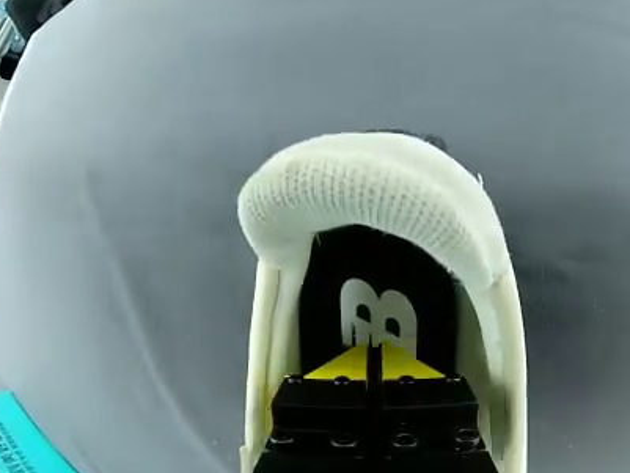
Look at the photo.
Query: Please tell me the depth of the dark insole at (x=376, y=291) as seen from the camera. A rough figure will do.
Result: About 0.12 m.
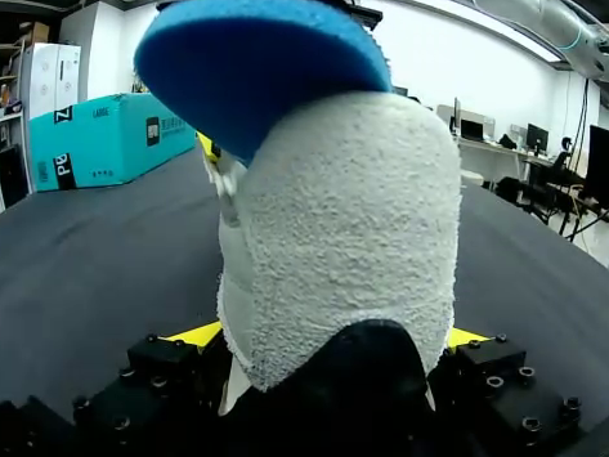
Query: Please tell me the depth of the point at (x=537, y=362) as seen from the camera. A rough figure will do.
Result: About 0.10 m.
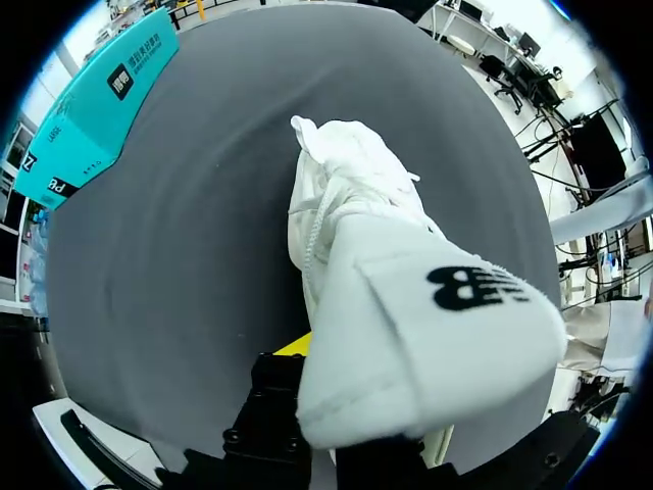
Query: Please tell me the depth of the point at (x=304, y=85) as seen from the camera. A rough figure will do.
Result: About 0.22 m.
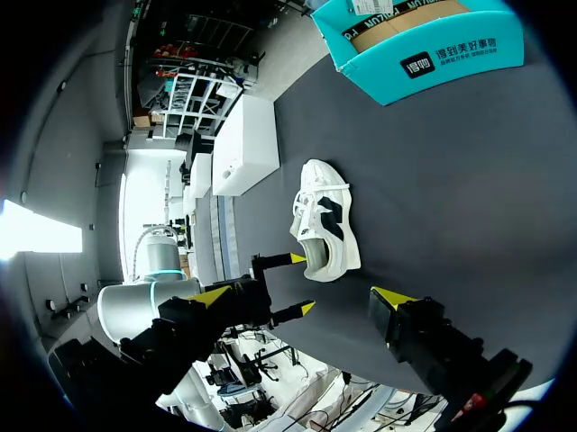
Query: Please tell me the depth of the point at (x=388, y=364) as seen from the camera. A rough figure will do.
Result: About 0.33 m.
